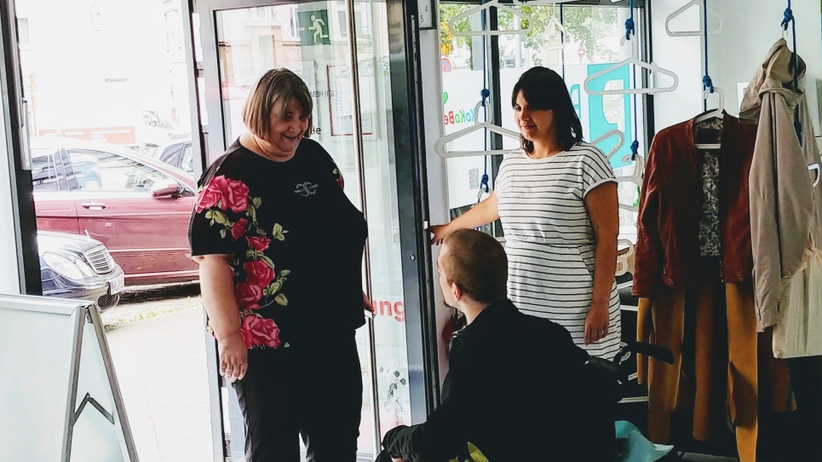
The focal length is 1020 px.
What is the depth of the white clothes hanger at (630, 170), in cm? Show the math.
Edges: (639, 154), (639, 185)
Real size ≈ 11.4 cm
Size in the image = 185 - 154 = 31 px
Depth = focal length * real size / size in the image = 1020 * 11.4 / 31 = 375.1 cm
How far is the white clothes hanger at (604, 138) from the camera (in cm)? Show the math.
Edges: (623, 133), (606, 155)
Real size ≈ 9.5 cm
Size in the image = sqrt((623 - 606)^2 + (155 - 133)^2) = 28 px
Depth = focal length * real size / size in the image = 1020 * 9.5 / 28 = 346.1 cm
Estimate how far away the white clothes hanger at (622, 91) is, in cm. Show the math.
Edges: (582, 83), (678, 79)
Real size ≈ 32.6 cm
Size in the image = sqrt((678 - 582)^2 + (83 - 79)^2) = 96 px
Depth = focal length * real size / size in the image = 1020 * 32.6 / 96 = 346.4 cm
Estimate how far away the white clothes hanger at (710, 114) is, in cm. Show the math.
Edges: (712, 87), (707, 149)
Real size ≈ 20.1 cm
Size in the image = sqrt((712 - 707)^2 + (149 - 87)^2) = 62 px
Depth = focal length * real size / size in the image = 1020 * 20.1 / 62 = 330.7 cm
